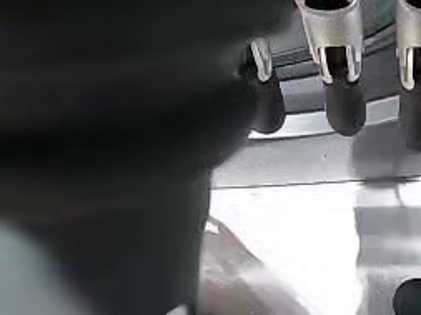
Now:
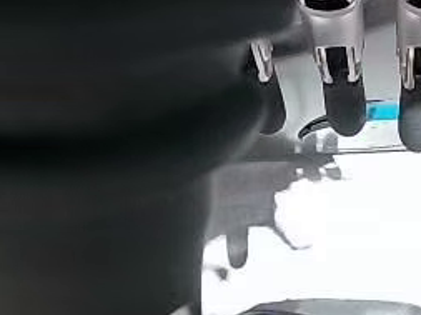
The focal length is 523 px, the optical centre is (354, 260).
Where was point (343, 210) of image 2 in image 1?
out of view
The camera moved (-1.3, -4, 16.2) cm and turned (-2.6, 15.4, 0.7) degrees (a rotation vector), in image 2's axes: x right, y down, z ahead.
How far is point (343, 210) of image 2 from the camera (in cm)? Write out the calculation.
Same point in image 1: out of view, so can't triangulate
Estimated depth ≈ 48.7 cm
